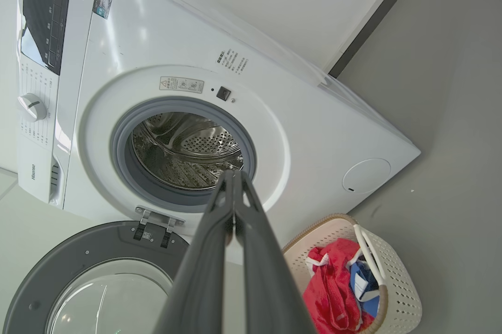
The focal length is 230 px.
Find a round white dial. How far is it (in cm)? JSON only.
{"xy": [33, 109], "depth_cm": 44.4}
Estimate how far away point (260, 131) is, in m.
0.490
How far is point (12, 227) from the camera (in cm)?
101.6
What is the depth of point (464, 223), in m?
0.411
